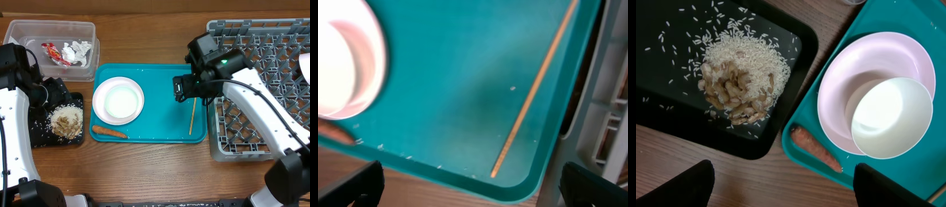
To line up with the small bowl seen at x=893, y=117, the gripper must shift right.
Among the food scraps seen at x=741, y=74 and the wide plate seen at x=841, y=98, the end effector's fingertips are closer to the food scraps.
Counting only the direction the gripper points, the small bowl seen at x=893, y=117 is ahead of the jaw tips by 18.6 cm.
